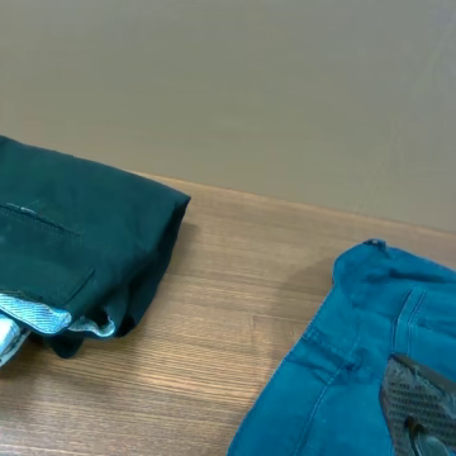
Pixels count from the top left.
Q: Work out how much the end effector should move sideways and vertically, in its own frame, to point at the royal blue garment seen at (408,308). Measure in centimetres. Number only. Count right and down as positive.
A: [+21.8, +17.4]
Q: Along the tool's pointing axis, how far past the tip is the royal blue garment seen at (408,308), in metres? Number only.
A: 0.255
